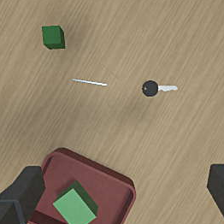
Please compute the straight-line distance between the tray at column 97, row 188 and the block at column 76, row 206. Measure in centimetres.
=> 4 centimetres
Compute the depth of the key at column 155, row 88 in camera coordinates. Measure in centimetres.
=> 28 centimetres
I want to know how far the block at column 76, row 206 is from the camera. Measure in centimetres.
=> 26 centimetres
How far away from the viewer does the tray at column 97, row 188 sit? Measure in centimetres.
=> 28 centimetres
camera to the spot at column 5, row 164 distance pls
Measure in centimetres.
=> 29 centimetres
I want to know how far the spot at column 90, row 59 is from the camera. Measure in centimetres.
=> 28 centimetres
